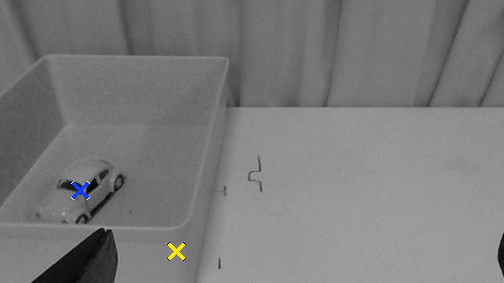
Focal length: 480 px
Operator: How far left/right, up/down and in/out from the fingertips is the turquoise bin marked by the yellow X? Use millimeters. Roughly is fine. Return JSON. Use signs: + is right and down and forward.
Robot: {"right_mm": -66, "down_mm": 170, "forward_mm": 171}
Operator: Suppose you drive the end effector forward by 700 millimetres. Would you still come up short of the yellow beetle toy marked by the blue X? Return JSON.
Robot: {"value": false}
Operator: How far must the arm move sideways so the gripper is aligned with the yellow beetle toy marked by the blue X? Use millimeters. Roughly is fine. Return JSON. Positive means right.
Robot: {"right_mm": -174}
